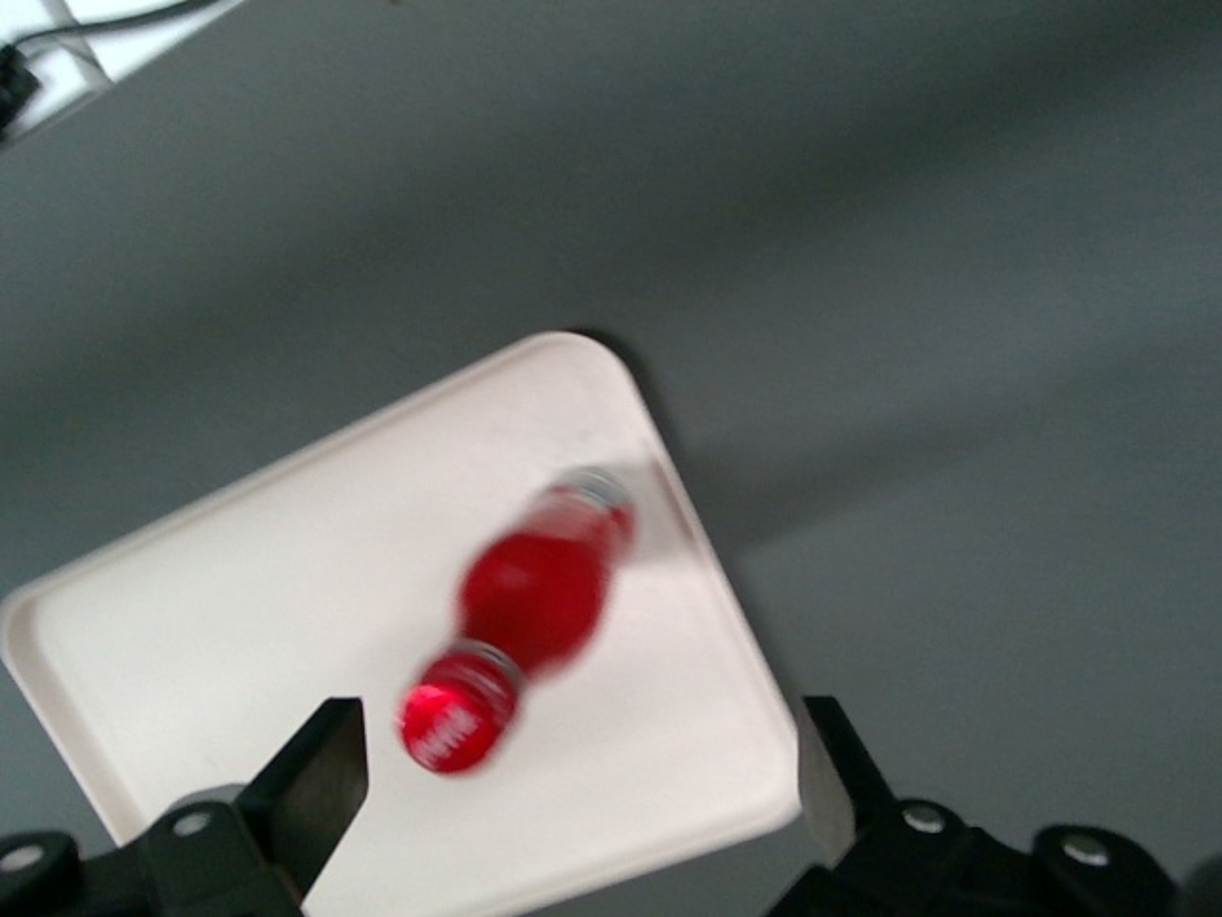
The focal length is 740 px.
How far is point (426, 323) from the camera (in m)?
0.34
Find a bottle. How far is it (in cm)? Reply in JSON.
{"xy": [531, 593], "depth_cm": 22.4}
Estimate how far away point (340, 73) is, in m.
0.32
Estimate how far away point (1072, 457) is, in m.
0.33
